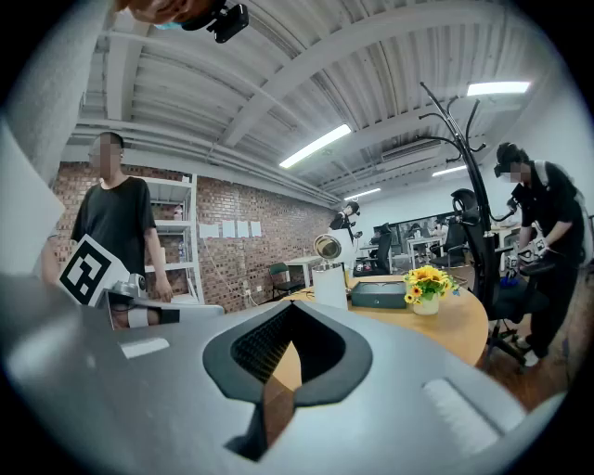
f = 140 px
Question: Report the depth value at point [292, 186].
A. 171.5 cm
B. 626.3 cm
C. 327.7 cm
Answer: C.

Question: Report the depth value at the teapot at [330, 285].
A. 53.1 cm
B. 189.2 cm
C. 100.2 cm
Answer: A.

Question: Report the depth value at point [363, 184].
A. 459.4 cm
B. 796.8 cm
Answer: A.

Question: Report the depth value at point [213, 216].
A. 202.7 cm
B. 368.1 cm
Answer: A.

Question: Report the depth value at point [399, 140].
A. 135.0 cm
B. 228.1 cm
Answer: B.

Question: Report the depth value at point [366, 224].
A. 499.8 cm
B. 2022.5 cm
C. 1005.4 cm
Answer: A.

